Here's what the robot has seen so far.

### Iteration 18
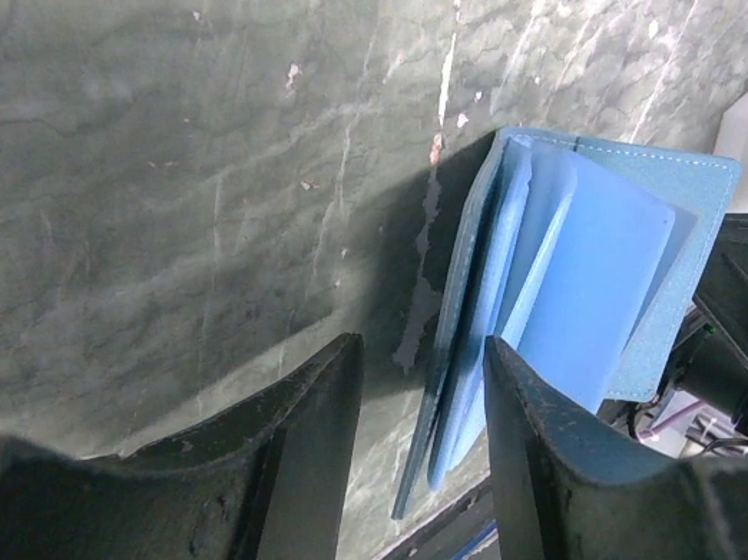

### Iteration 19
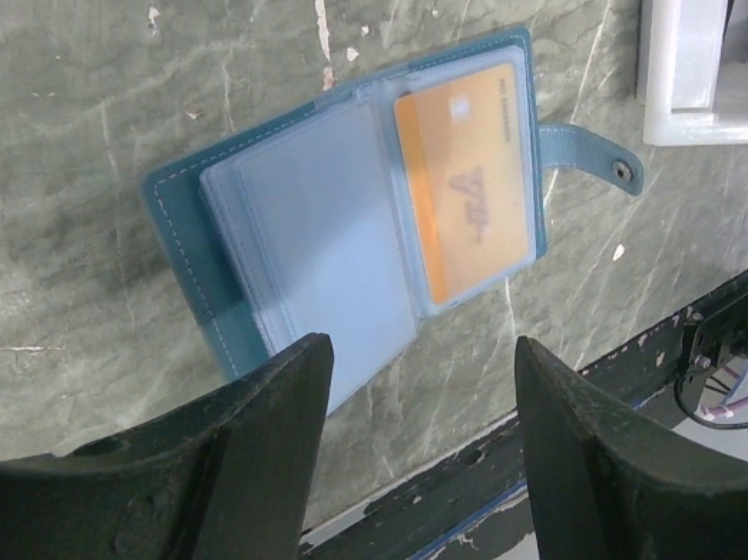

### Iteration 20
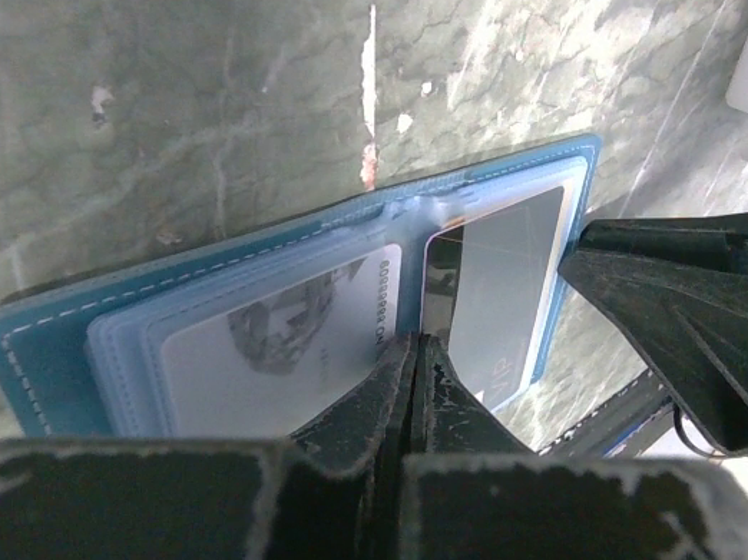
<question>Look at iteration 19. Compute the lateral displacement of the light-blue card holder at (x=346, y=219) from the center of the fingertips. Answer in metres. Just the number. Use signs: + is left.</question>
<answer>0.034</answer>
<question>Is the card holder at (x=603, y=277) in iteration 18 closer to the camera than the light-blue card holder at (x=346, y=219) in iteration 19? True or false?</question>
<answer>true</answer>
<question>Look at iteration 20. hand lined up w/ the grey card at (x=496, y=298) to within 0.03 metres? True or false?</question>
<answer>true</answer>
